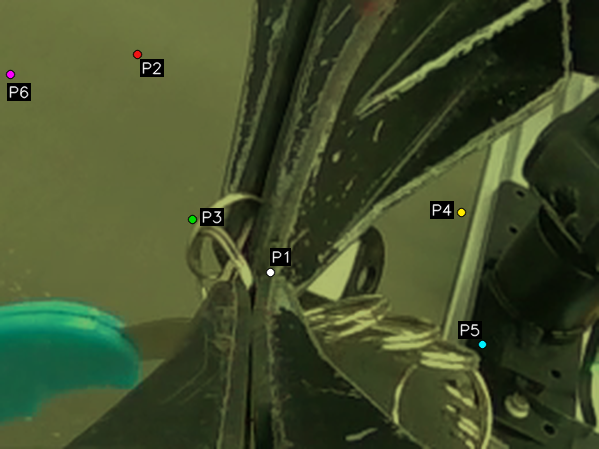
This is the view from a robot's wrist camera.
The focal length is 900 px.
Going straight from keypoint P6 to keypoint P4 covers 11.8 in.
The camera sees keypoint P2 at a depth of 23.1 in.
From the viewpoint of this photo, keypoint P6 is 20.9 in away.
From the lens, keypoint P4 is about 23.6 in away.
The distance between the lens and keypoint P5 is 20.3 in.
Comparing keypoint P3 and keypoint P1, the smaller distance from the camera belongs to keypoint P1.
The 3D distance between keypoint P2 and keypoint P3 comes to 5.6 in.
